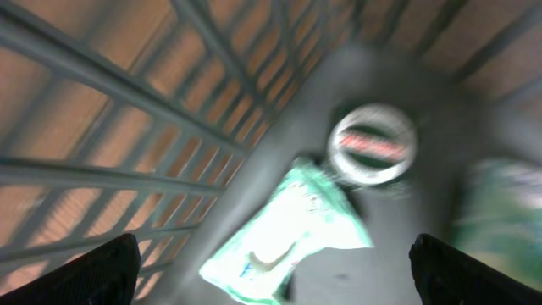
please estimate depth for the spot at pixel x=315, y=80 230 millimetres
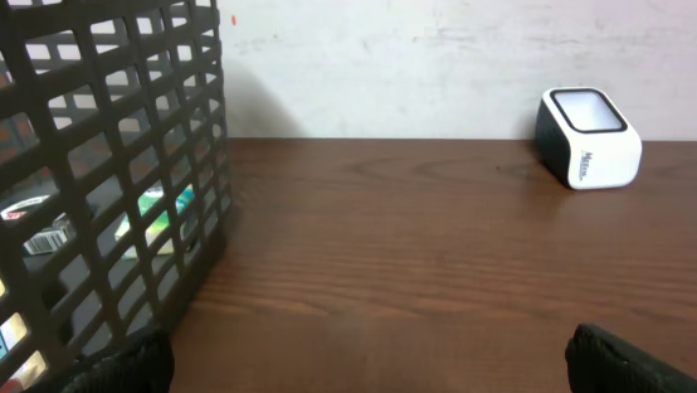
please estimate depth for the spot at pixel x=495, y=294 334 millimetres
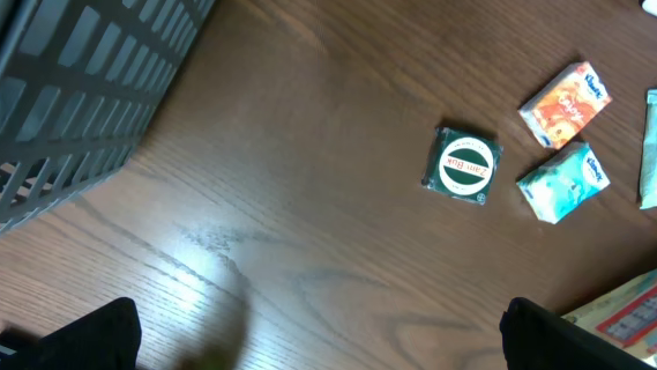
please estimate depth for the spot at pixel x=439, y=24 375 millimetres
